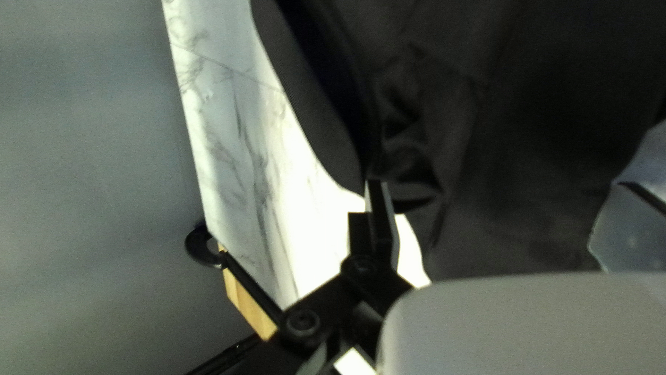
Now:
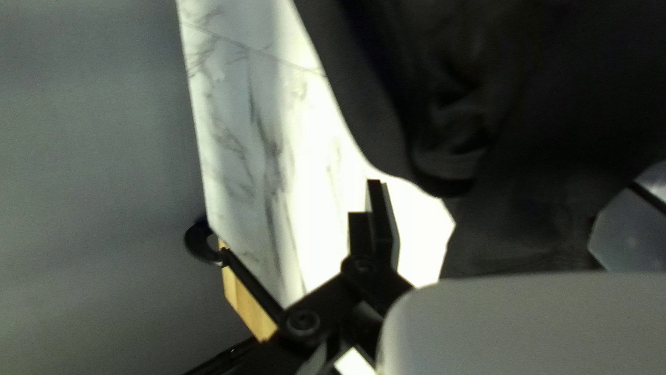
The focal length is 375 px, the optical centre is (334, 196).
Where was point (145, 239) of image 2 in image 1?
[148, 245]
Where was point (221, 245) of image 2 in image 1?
[220, 248]
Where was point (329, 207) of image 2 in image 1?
[312, 213]
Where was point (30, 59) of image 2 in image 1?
[31, 86]
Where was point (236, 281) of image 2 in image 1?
[236, 282]
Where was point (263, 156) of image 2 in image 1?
[252, 168]
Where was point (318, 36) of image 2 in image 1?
[284, 74]
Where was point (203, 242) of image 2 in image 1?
[203, 246]
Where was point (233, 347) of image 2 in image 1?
[238, 343]
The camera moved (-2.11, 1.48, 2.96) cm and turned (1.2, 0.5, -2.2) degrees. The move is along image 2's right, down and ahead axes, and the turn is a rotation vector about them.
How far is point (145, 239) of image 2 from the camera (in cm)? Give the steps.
Same point in image 1: (148, 245)
Lens distortion: small
With the camera's turn undone = (148, 245) rotated by (-1.2, -0.5, 2.2) degrees = (141, 246)
Parallax in y = 246 − 239 = 7 px, too small to triangulate
Estimated depth ≈ 57.9 cm
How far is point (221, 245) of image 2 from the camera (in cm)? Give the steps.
Same point in image 1: (220, 248)
Lens distortion: small
With the camera's turn undone = (220, 248) rotated by (-1.2, -0.5, 2.2) degrees = (214, 252)
Parallax in x = 214 − 221 = -7 px, too small to triangulate
Estimated depth ≈ 59.3 cm
